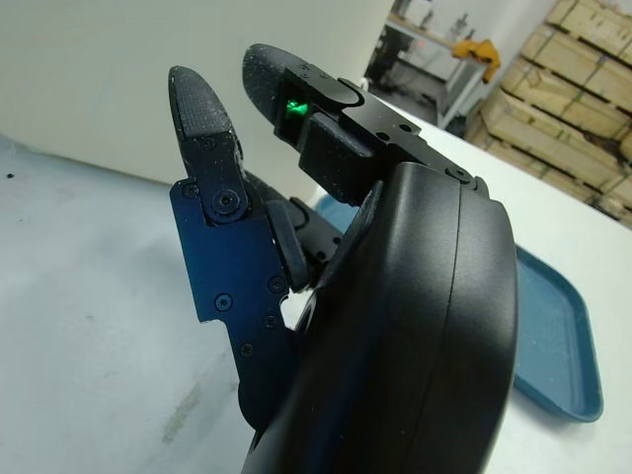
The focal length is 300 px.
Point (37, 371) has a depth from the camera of 140 millimetres.
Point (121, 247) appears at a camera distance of 194 millimetres.
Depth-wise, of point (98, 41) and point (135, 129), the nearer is point (98, 41).
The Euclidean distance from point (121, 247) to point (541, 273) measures 393 millimetres.
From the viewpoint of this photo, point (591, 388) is 230 millimetres away.
